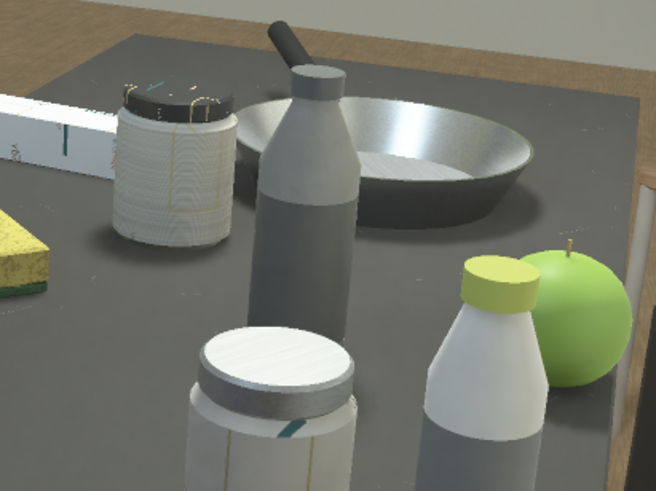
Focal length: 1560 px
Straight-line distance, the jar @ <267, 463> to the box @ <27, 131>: 66.3 centimeters.
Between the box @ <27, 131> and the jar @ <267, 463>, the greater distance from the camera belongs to the box.
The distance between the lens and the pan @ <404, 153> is 131.9 centimeters.
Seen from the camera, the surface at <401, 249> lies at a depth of 110.5 centimeters.
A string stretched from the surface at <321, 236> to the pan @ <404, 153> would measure 46.9 centimeters.
